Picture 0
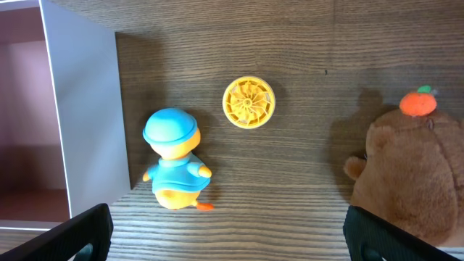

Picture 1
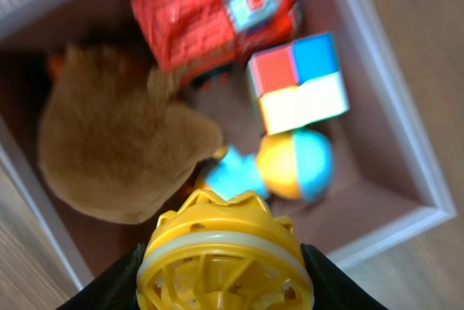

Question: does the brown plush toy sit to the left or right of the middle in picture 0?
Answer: right

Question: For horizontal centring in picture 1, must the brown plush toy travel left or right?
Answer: right

